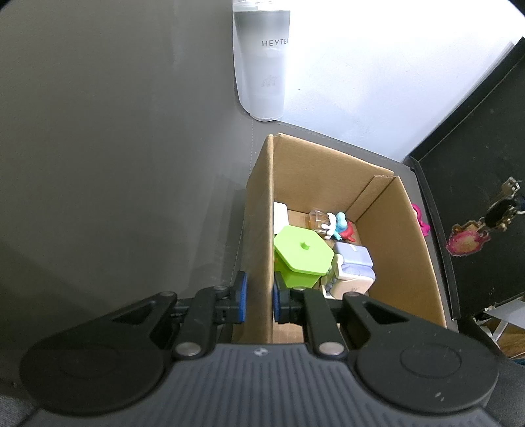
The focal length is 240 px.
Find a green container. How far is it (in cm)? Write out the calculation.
Pixel: (303, 257)
Opposite edges: (278, 234), (319, 278)
Apparent size = √((319 - 278)² + (278 - 234)²) = 60 px
Actual size ≈ 5.0 cm
Distance = focal length · actual size / apparent size = 240 · 5.0 / 60 = 20.0 cm
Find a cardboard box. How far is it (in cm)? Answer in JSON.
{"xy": [305, 175], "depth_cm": 25.0}
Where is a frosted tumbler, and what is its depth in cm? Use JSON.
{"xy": [263, 32], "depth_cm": 25.9}
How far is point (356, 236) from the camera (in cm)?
29.5
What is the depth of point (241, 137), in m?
0.337
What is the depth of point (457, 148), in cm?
36.1
